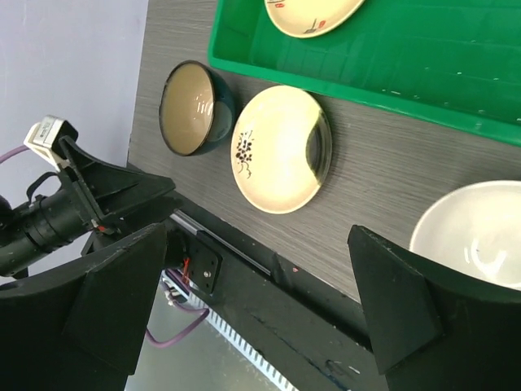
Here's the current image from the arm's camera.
Question: Is the green plastic bin seen at (438, 61) closest to the right or left edge of the photo?
Answer: Right

Question: If the wrist turned the camera toward the green plastic bin seen at (438, 61), would it be turning left or right?
Answer: Right

